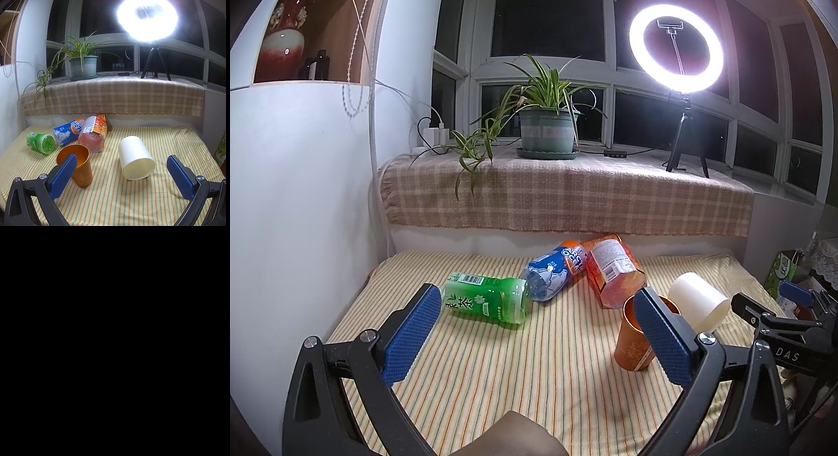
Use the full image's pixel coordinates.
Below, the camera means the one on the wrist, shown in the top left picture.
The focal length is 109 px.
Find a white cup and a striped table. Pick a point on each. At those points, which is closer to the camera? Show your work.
White cup: at (135, 157), depth ≈ 21.5 cm
Striped table: at (102, 202), depth ≈ 18.7 cm
Comparison: 18.7 < 21.5
Answer: striped table
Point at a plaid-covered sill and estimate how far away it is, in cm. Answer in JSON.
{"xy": [113, 96], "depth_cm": 40.8}
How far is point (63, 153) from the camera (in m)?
0.216
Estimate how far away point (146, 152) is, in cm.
23.4
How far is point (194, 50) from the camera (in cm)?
84.5
